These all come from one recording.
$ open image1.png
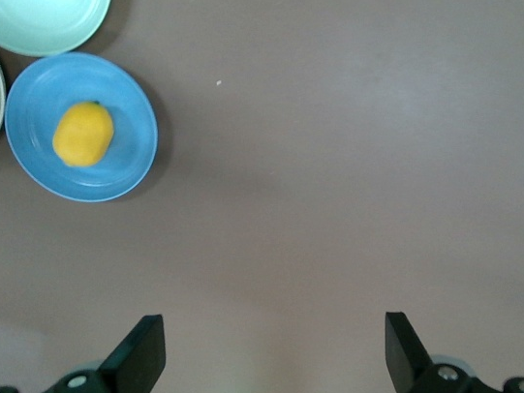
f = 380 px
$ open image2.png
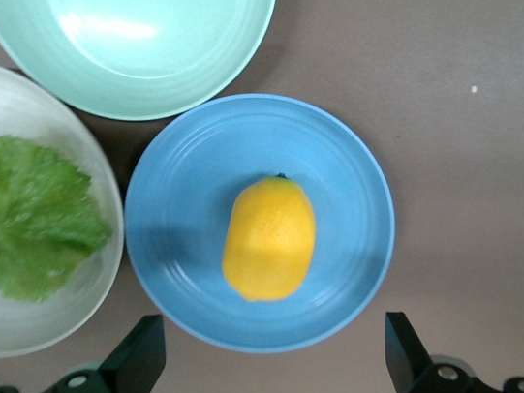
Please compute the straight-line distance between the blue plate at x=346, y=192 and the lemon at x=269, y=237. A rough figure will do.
71 millimeters
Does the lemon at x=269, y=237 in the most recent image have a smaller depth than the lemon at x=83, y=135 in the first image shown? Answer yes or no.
yes
